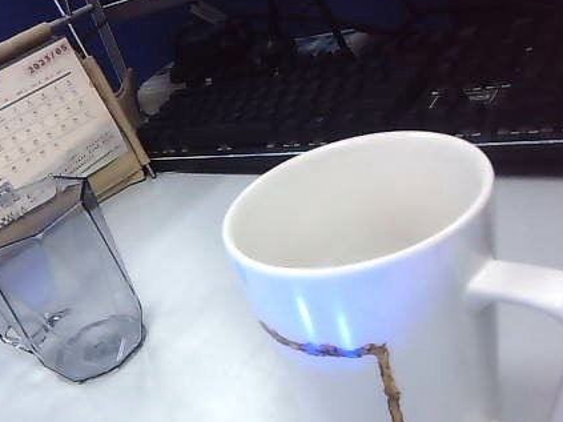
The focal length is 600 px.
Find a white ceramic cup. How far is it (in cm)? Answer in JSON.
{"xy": [375, 314], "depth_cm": 16.7}
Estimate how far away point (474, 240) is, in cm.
16.2
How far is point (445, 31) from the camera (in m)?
0.473
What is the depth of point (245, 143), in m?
0.503
